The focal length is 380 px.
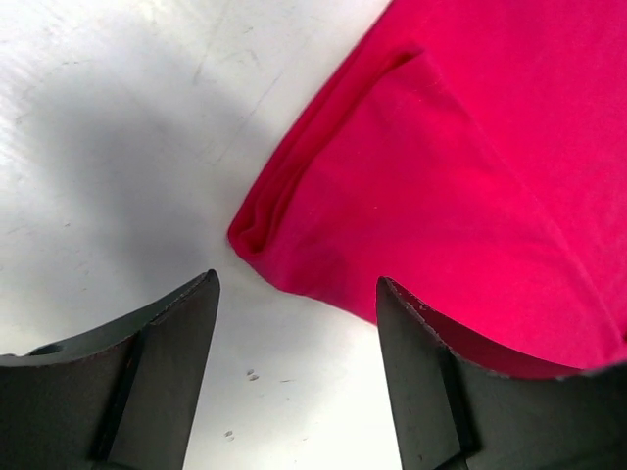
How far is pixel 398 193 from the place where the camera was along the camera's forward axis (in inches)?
7.13

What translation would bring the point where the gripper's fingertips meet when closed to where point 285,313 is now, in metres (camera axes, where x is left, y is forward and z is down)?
(0.007, 0.036, 0.019)

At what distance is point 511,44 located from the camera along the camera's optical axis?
0.174 meters

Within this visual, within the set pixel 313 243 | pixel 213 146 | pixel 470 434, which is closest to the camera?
pixel 470 434

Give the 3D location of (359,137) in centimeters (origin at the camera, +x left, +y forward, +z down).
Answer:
(-2.0, 16.0, -4.2)

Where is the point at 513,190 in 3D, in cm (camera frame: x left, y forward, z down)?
(-11.5, 21.7, -2.7)

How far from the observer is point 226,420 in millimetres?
201

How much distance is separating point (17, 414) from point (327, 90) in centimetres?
13.2

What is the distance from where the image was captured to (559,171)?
0.230 metres

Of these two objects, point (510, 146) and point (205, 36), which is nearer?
point (205, 36)

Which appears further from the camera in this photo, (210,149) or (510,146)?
(510,146)

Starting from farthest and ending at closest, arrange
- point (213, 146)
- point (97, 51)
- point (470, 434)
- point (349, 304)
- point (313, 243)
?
point (349, 304), point (313, 243), point (213, 146), point (97, 51), point (470, 434)

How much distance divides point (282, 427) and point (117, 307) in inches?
5.01

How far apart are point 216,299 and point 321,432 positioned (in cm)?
14.6

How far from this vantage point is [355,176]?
167 millimetres

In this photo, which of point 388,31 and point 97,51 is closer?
point 97,51

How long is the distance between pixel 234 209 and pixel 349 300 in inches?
3.22

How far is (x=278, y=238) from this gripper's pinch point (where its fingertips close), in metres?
0.022

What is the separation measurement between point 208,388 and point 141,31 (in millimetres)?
153

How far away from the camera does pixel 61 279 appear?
13.4 centimetres

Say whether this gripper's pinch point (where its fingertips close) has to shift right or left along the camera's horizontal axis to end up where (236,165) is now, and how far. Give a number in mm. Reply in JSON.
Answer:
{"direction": "left", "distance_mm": 22}

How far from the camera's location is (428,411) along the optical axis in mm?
82

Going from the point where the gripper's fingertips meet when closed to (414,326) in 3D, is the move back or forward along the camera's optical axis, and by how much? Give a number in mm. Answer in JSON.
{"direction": "back", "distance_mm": 54}

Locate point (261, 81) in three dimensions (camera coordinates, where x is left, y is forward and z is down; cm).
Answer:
(1.8, 13.4, -5.5)

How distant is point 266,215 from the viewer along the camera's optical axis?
156 mm

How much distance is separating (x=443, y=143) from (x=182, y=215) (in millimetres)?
122

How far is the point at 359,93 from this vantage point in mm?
151
